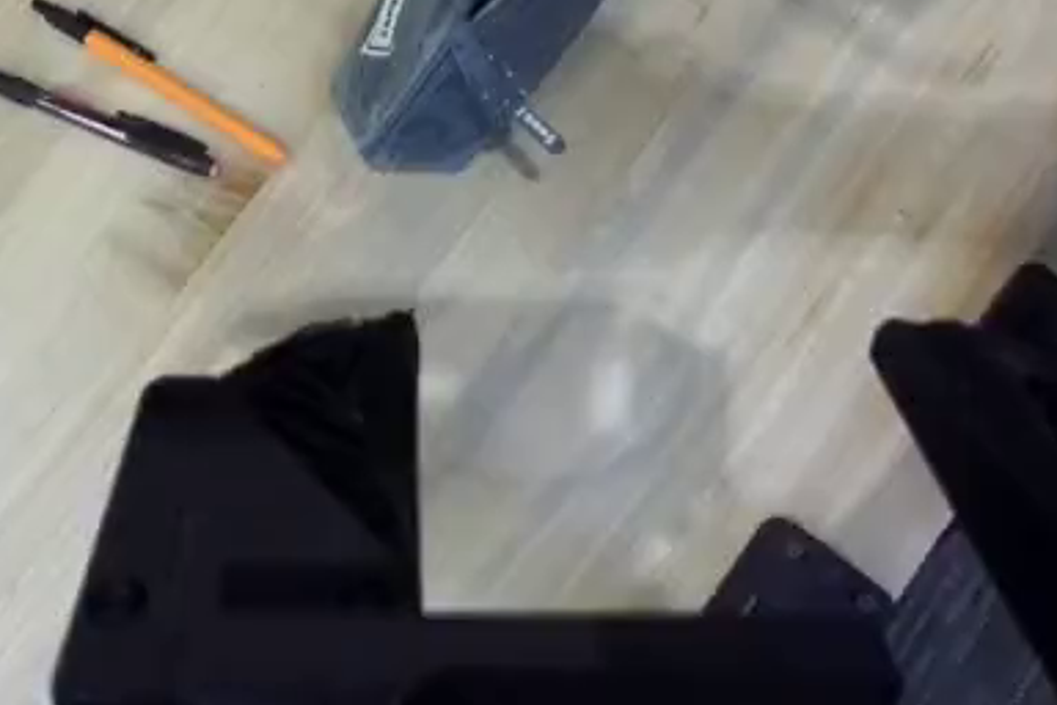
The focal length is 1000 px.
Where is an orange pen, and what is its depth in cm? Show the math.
Pixel: (108, 45)
Endpoints: (36, 0), (285, 154)
Size in pixels = √((285 − 36)² + (154 − 0)²) = 293 px
Real size ≈ 14.2 cm
Distance from the camera = focal length × real size / size in pixels = 1000 × 14.2 / 293 = 48.5 cm
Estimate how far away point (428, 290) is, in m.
0.48
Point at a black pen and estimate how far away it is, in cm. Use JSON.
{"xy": [158, 141], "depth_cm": 48.0}
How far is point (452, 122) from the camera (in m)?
0.44
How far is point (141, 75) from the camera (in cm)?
48.3
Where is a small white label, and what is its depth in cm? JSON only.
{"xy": [378, 45], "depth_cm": 44.3}
